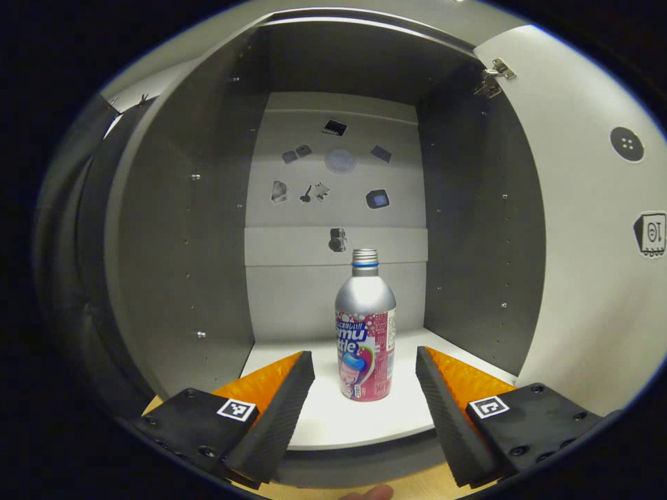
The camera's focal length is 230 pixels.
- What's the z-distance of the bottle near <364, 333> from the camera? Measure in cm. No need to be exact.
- 20 cm
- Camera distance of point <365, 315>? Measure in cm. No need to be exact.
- 20 cm
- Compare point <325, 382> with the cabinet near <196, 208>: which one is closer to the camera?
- the cabinet near <196, 208>
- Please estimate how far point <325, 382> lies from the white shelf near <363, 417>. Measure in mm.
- 92 mm
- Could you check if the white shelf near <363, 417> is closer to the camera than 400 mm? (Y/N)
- Y
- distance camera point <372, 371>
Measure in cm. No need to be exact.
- 20 cm
